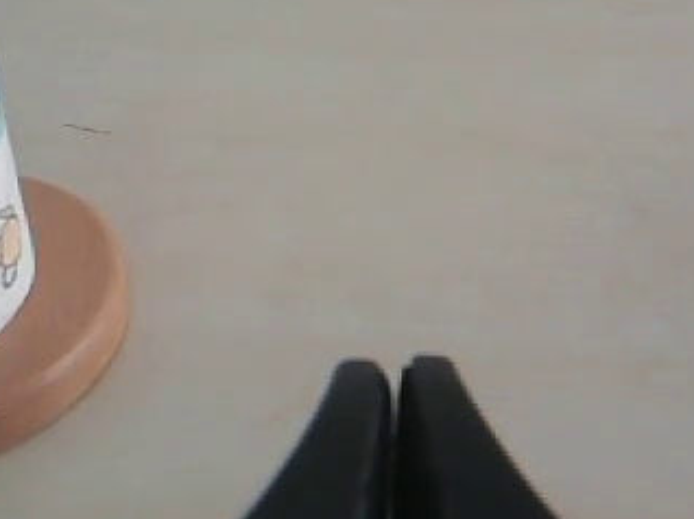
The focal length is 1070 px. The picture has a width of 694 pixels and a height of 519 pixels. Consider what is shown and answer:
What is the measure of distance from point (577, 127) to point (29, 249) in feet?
0.795

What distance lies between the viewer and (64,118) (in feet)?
1.569

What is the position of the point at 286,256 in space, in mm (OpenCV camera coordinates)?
(-22, -1, 406)

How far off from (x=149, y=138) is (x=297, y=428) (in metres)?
0.176

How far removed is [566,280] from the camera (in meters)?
0.396

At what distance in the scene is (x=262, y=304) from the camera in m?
0.386

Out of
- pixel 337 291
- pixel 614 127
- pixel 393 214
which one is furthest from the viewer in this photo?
pixel 614 127

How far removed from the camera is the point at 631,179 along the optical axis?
44.3 centimetres

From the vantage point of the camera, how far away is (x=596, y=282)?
39.4cm

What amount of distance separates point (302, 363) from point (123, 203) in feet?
0.377

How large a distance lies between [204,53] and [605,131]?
0.197m

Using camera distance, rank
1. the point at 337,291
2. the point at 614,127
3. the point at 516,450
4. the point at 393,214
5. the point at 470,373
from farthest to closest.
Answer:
the point at 614,127 > the point at 393,214 > the point at 337,291 > the point at 470,373 > the point at 516,450

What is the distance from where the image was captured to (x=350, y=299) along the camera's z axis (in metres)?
0.388

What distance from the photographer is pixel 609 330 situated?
0.375m

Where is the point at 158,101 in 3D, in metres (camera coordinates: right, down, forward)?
(-0.086, -0.072, 0.489)

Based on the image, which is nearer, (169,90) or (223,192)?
(223,192)

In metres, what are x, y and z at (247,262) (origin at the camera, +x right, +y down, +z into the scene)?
(-0.037, 0.001, 0.404)

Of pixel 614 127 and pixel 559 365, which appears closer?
pixel 559 365

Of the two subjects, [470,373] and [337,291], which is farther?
[337,291]

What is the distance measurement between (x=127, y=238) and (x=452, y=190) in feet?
0.426

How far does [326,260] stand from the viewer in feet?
1.327

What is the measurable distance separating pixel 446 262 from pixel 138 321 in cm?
11.3

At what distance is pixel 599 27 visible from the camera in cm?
54.6
